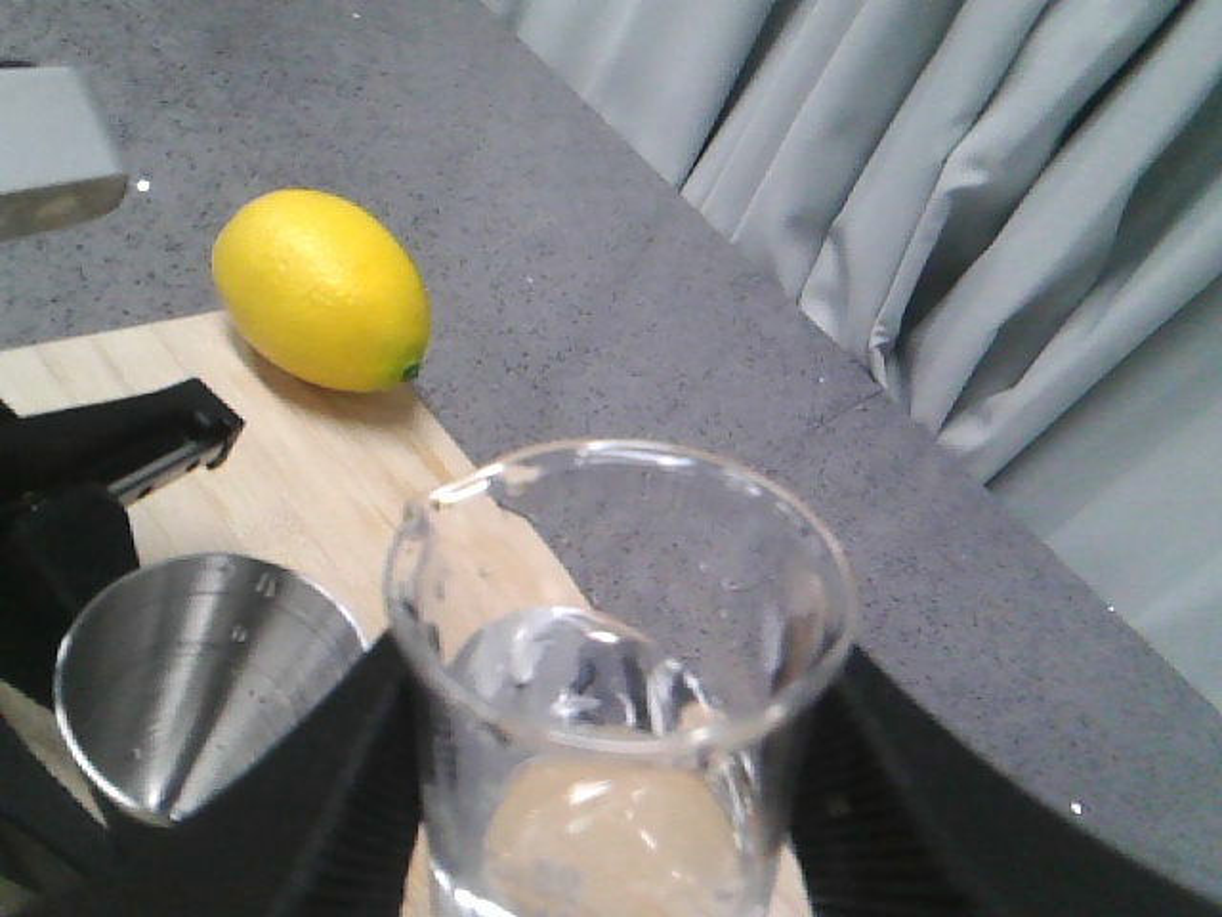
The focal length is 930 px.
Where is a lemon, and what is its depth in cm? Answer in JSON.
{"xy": [319, 287], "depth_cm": 32.3}
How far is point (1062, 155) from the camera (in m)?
0.499
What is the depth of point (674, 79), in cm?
64.0
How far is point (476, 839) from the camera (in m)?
0.100
